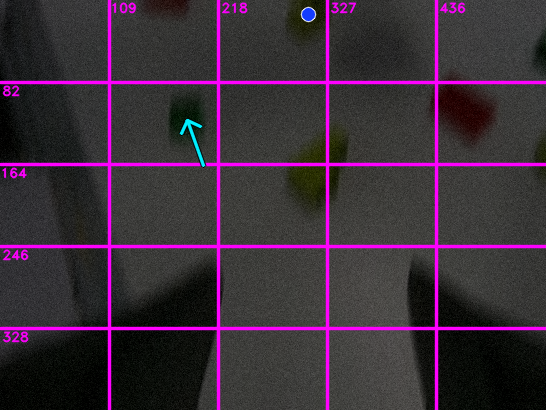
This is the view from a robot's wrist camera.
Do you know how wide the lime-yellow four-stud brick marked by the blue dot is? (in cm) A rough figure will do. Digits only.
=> 4
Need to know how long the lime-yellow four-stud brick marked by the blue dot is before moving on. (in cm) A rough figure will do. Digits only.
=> 5
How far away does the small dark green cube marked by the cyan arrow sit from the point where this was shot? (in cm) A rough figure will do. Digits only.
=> 44
